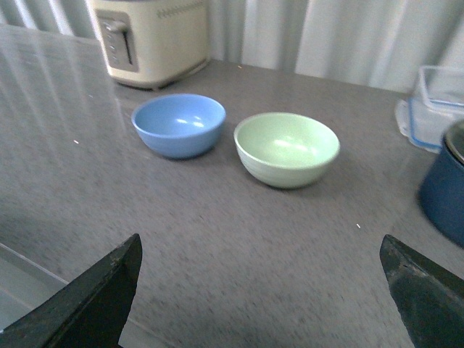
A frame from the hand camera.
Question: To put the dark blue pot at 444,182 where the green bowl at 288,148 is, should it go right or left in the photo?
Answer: Left

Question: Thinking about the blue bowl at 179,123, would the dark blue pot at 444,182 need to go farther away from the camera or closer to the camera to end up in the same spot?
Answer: Farther

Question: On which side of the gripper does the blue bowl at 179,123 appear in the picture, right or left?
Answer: Left

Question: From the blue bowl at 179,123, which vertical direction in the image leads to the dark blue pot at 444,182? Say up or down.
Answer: Down

